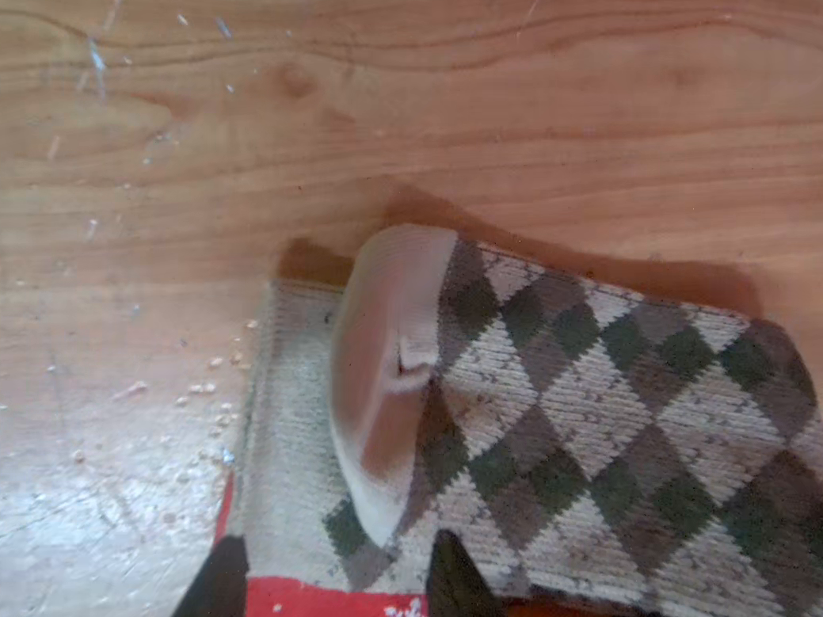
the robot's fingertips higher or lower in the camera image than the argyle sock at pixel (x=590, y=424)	lower
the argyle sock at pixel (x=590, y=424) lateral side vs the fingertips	right
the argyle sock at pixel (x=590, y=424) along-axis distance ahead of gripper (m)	0.046
